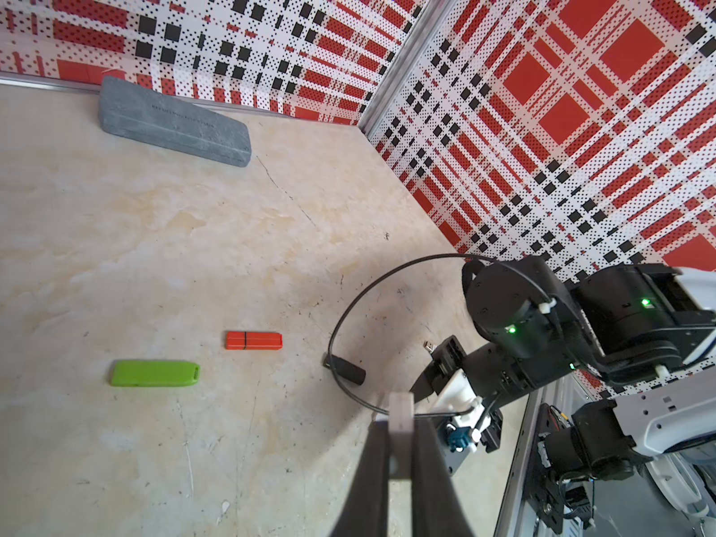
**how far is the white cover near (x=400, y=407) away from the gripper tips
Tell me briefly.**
Approximately 0.8 cm.

